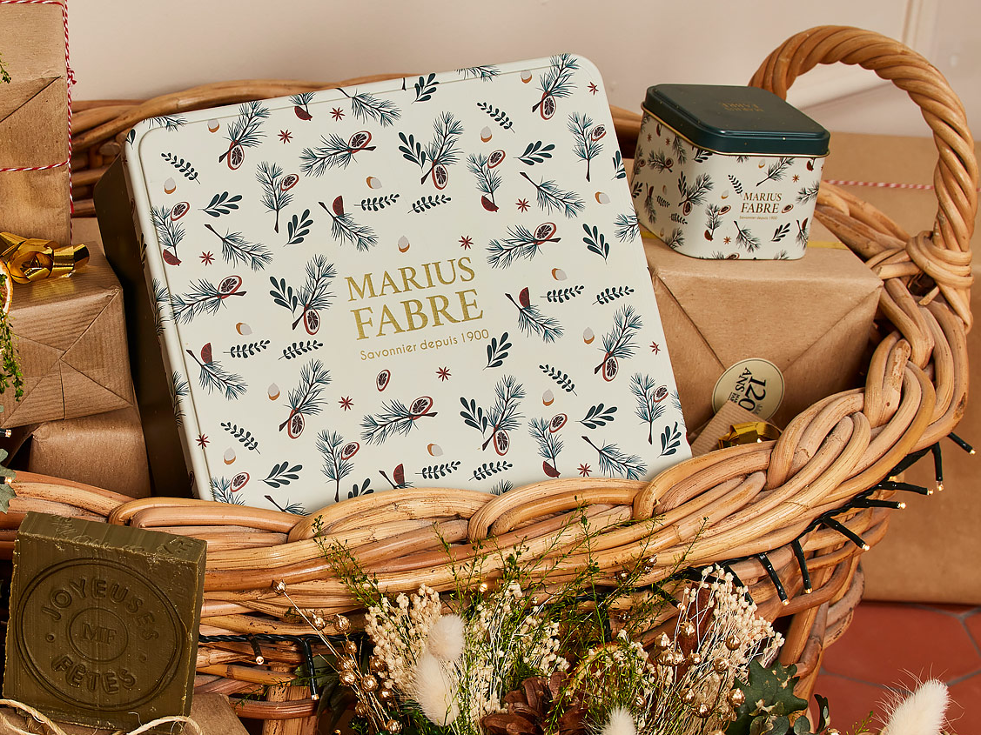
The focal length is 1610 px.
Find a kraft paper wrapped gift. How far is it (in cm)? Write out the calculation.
Location: (765, 320)
Edges: (662, 323), (871, 320)
Span in the image = sqrt((871 - 662)^2 + (323 - 320)^2) = 209 px
Physical span: about 10.8 cm
Distance = focal length * physical span / span in the image = 1610 * 10.8 / 209 = 83.2 cm
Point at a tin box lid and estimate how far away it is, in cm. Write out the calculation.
Location: (736, 120)
Edges: (643, 100), (829, 141)
Span in the image = sqrt((829 - 643)^2 + (141 - 100)^2) = 190 px
Physical span: about 9.7 cm
Distance = focal length * physical span / span in the image = 1610 * 9.7 / 190 = 82.2 cm
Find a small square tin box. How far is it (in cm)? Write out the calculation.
Location: (727, 171)
Edges: (639, 132), (813, 209)
Span in the image = sqrt((813 - 639)^2 + (209 - 132)^2) = 190 px
Physical span: about 9.7 cm
Distance = focal length * physical span / span in the image = 1610 * 9.7 / 190 = 82.2 cm
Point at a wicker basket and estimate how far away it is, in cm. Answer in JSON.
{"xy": [630, 519], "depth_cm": 71.2}
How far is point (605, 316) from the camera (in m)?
0.79
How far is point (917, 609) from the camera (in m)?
1.09
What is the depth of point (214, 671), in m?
0.70
